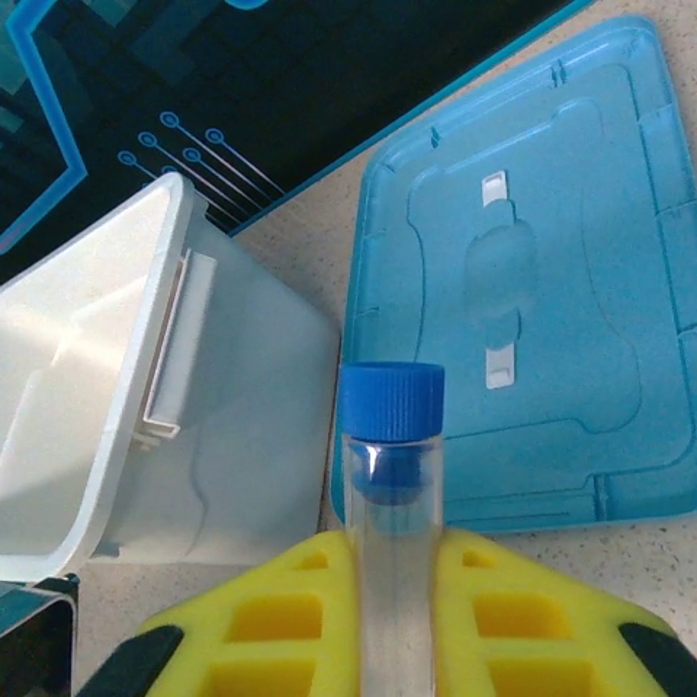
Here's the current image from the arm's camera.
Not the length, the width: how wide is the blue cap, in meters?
0.015 m
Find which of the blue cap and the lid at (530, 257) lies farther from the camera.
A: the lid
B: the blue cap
A: the lid
